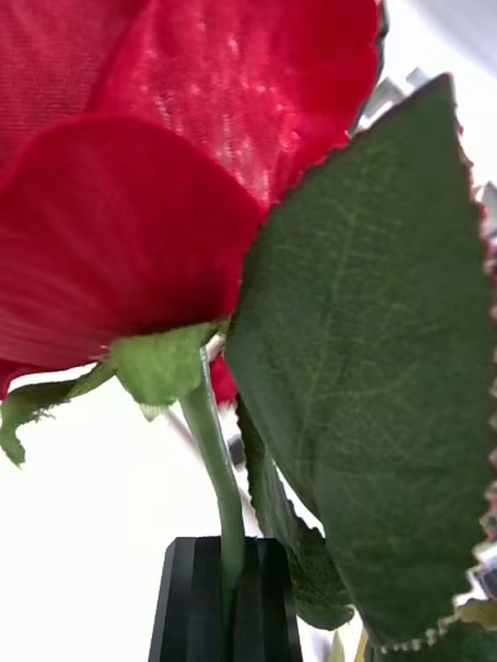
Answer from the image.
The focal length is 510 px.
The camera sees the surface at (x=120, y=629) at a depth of 0.409 m.
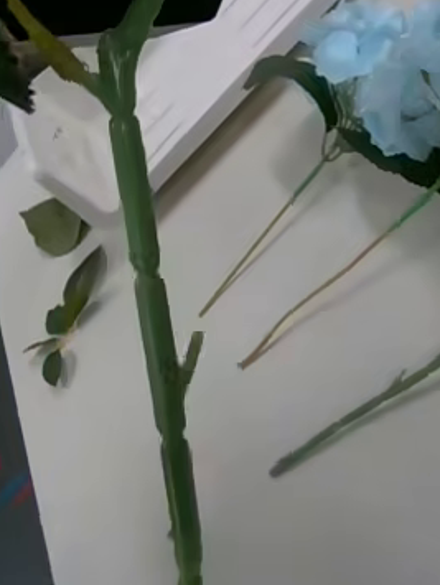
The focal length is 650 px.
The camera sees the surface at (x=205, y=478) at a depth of 0.475 m.
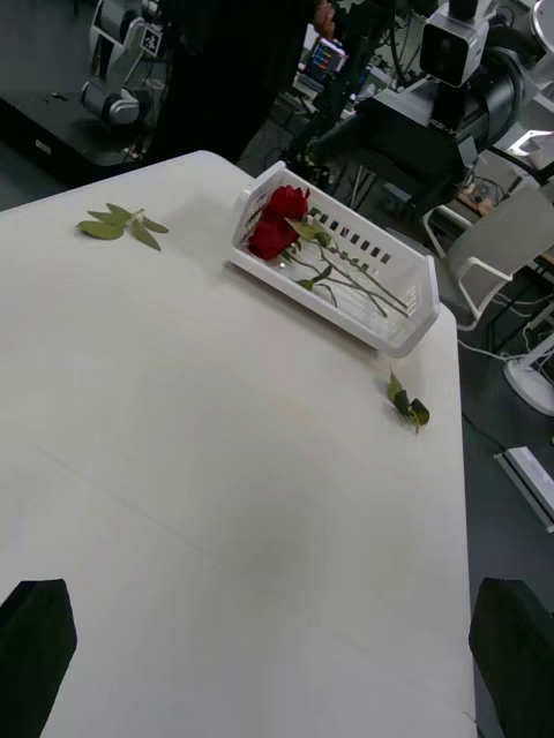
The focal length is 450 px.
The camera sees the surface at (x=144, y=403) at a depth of 0.480 m.
